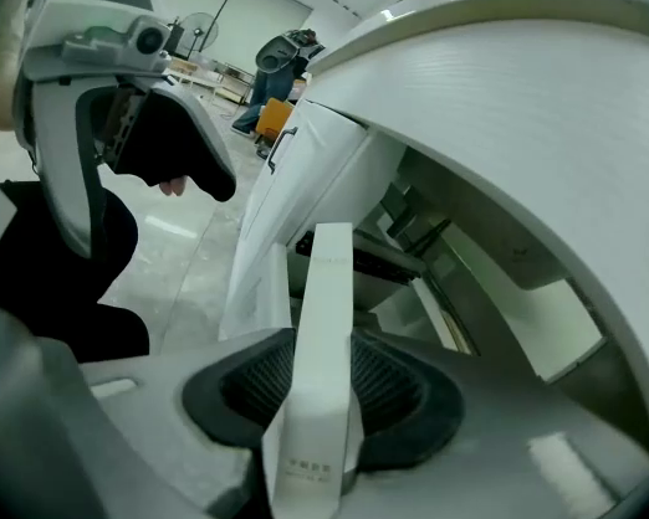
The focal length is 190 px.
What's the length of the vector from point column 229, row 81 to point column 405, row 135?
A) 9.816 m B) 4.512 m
B
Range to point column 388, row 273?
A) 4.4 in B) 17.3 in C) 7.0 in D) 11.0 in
D
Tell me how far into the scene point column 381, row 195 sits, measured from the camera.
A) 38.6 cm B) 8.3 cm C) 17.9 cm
C
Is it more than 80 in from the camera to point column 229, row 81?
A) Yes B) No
A
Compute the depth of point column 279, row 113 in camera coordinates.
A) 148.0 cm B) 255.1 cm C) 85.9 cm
A
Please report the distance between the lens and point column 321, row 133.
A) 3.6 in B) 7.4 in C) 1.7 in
B
